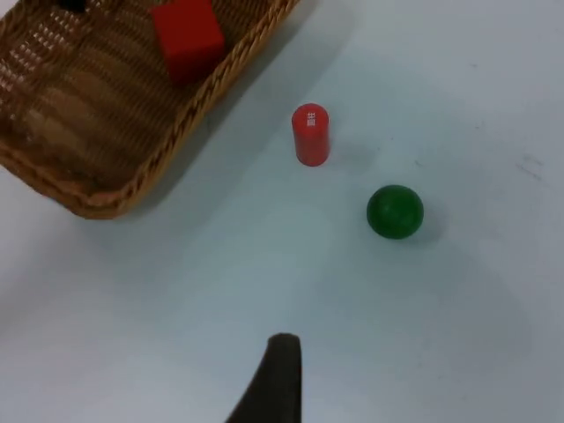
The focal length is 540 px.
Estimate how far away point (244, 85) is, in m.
0.513
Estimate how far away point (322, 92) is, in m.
0.505
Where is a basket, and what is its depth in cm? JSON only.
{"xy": [94, 119], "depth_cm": 50.4}
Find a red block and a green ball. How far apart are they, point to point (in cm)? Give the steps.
Red block: at (187, 26), depth ~ 46.1 cm
Green ball: at (394, 211), depth ~ 41.9 cm
Offset in the image plane ~ 23.1 cm
Depth offset = 46.1 - 41.9 = 4.2 cm
Total distance = sqrt(offset in the image plane**2 + depth offset**2) = sqrt(23.1**2 + 4.2**2) = 23.5 cm
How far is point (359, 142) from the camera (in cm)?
48.5
